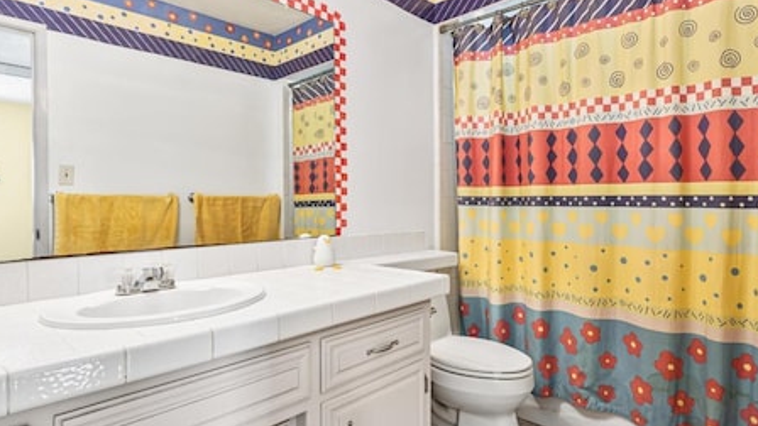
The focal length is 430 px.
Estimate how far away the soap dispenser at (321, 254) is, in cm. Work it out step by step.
Edge pixels: (321, 235), (324, 268)
Actual size ≈ 13.2 cm
Apparent size = sqrt((324 - 321)^2 + (268 - 235)^2) = 33 px
Distance from the camera = focal length * actual size / apparent size = 430 * 13.2 / 33 = 172.0 cm
